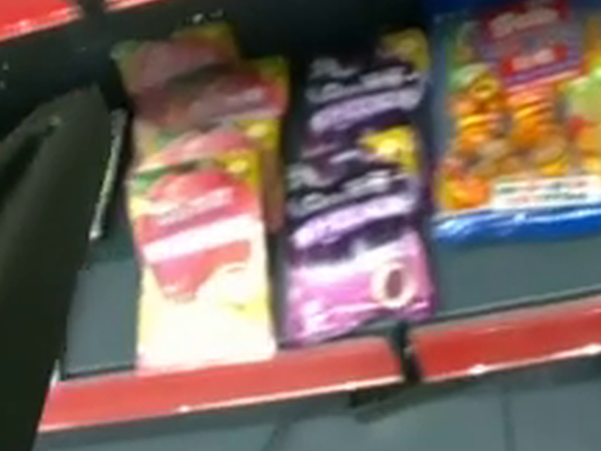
Query: i need the depth for the spot at pixel 404,318
[centimeters] No need to be exact. Just the number.
Result: 65
Query: i need the depth for the spot at pixel 321,341
[centimeters] No need to be exact. Just the number.
Result: 68
Query: i need the depth for the spot at pixel 382,329
[centimeters] No need to be exact. Just the number.
Result: 66
Query: i need the depth for the spot at pixel 538,96
[centimeters] No need to be exact. Just the number.
Result: 66
Query: i need the depth for the spot at pixel 557,82
[centimeters] No need to be exact. Just the number.
Result: 66
Query: i need the depth for the spot at pixel 140,162
[centimeters] No need to be exact. Just the number.
Result: 80
Query: What distance separates the spot at pixel 543,107 from the camera? [centimeters] No need to be exact. Just the number.
Result: 66
